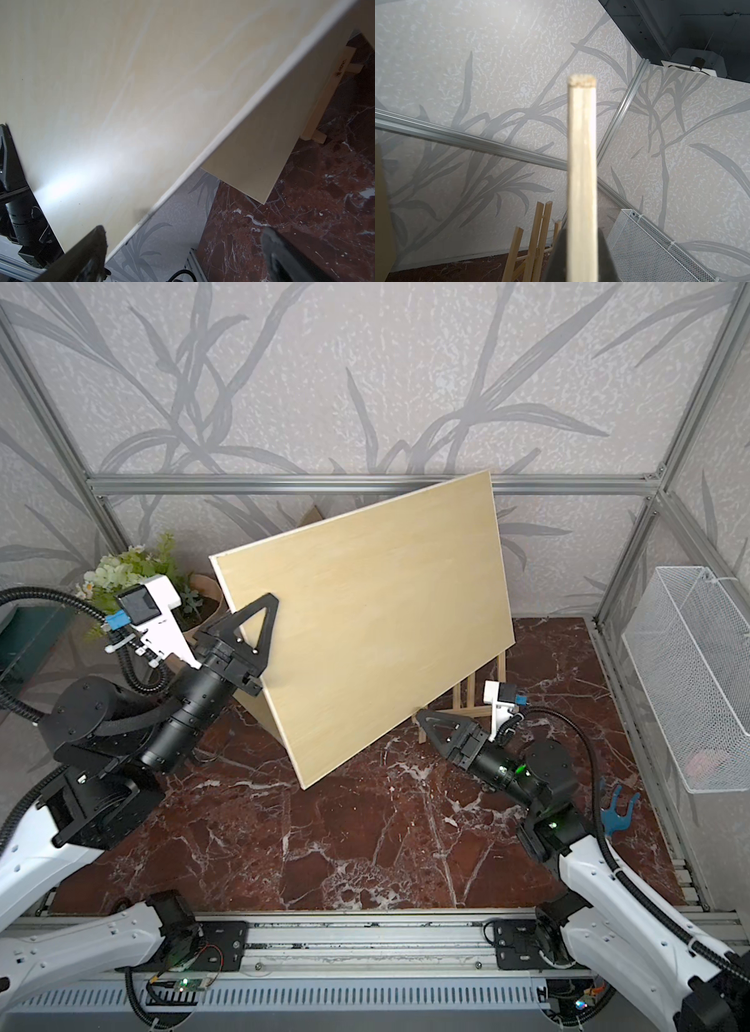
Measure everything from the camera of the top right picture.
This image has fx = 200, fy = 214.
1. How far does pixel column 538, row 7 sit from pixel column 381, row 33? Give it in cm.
35.8
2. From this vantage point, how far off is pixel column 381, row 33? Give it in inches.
16.7
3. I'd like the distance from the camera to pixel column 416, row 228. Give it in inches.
25.0
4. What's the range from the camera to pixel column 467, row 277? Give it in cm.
67.7
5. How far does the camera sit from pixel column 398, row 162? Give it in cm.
54.2
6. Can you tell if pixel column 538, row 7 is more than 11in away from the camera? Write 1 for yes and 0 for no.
1
